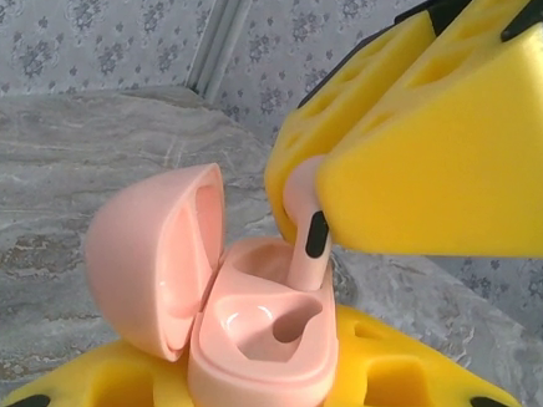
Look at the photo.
Q: how wide would u say the lid at (156,238) is
A: About 0.8 inches
Q: Find the distance between the lid at (156,238) and the camera.
A: About 2.6 inches
